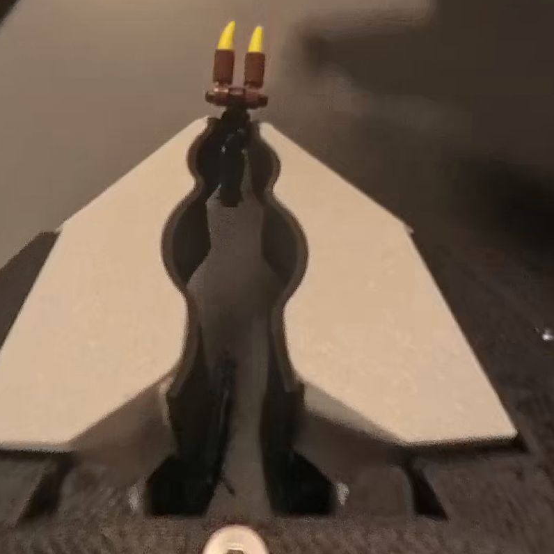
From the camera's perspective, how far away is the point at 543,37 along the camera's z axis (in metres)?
0.170

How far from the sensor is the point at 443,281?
89 millimetres

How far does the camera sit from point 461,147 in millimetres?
167

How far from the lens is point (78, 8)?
0.504 ft

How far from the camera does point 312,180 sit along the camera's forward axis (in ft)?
0.352

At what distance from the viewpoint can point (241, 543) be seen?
0.057m

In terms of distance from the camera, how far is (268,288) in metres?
0.160

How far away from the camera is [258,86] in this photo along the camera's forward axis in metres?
0.136

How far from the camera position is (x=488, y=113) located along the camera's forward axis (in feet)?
0.551
